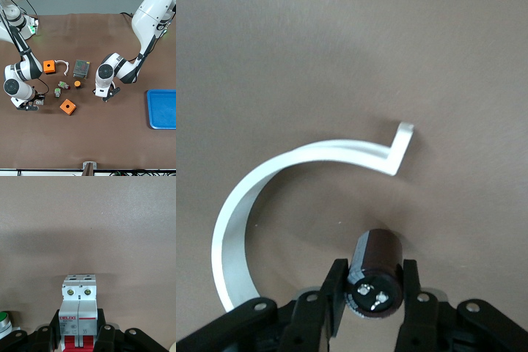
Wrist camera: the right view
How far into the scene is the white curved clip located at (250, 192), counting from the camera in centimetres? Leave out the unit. 16.2
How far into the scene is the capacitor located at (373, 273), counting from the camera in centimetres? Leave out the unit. 13.1
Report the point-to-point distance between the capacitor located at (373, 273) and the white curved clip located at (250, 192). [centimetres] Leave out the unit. 8.7
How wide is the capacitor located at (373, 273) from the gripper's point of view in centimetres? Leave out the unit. 2.6
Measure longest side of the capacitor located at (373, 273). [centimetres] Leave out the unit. 4.9
